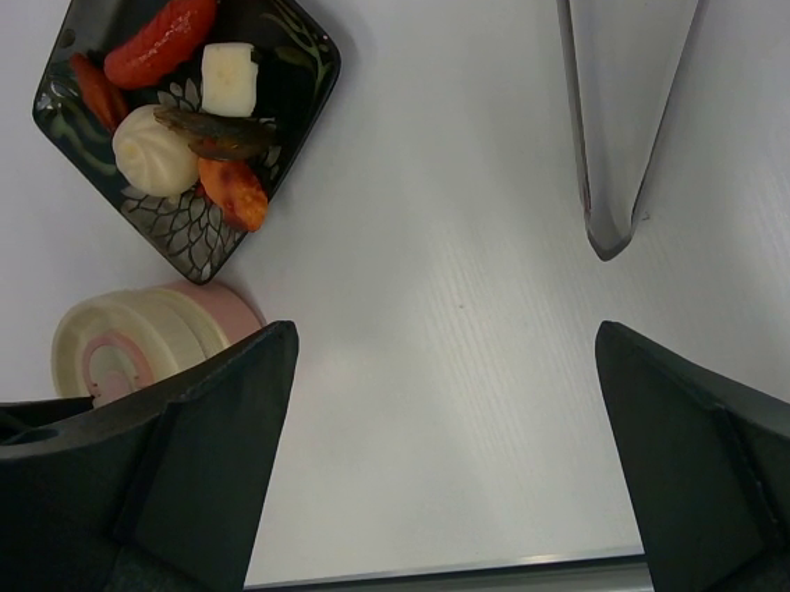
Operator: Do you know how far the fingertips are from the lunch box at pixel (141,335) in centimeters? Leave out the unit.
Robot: 26.2
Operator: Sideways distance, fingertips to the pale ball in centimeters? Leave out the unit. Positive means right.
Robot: -18.2
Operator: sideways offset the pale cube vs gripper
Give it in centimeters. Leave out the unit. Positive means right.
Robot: -12.7
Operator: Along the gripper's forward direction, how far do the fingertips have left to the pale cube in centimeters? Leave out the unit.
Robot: 20.7
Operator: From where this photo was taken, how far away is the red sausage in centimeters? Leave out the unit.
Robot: 32.5
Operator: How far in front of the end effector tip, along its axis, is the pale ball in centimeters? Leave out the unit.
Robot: 18.9
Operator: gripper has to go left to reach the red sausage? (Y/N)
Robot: Y
